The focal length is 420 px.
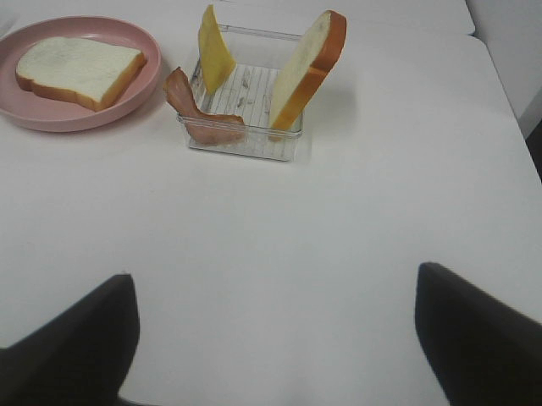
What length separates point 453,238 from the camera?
0.42 metres

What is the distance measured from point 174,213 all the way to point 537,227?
37.0cm

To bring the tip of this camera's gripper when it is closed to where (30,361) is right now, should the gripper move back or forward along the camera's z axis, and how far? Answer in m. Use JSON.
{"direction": "back", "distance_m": 0.045}

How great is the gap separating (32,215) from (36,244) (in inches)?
1.36

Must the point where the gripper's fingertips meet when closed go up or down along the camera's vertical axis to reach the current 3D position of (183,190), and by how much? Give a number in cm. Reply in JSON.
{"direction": "up", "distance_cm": 2.9}

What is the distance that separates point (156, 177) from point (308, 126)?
0.19m

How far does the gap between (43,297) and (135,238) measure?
0.09 m

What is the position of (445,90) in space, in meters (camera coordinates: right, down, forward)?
(0.234, -0.132, 0.575)

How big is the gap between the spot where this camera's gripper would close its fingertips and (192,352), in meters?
0.25

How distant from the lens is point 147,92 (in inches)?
19.68

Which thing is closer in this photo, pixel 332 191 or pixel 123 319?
pixel 123 319

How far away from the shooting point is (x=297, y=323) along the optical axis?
35.7 cm

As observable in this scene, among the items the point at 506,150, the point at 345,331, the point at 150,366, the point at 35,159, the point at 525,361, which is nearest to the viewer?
the point at 525,361

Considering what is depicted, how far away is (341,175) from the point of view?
1.530ft

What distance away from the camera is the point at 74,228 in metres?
0.40

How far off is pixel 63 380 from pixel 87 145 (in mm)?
428

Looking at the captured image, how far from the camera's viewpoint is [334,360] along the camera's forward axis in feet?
1.11

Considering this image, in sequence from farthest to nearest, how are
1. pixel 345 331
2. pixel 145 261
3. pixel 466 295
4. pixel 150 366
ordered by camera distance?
pixel 145 261
pixel 345 331
pixel 150 366
pixel 466 295

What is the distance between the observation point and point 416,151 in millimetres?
497

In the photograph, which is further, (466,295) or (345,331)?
(345,331)

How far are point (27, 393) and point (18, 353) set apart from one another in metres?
0.01

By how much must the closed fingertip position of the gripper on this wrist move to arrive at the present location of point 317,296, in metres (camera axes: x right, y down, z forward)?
(0.040, 0.064, 0.253)

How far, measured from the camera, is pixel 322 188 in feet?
1.48

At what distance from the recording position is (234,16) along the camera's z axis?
655 millimetres

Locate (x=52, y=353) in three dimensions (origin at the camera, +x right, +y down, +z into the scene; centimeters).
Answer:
(-4.0, 3.0, 7.8)

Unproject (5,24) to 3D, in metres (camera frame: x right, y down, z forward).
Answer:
(-0.373, -0.231, 0.600)

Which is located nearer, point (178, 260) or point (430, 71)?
point (178, 260)
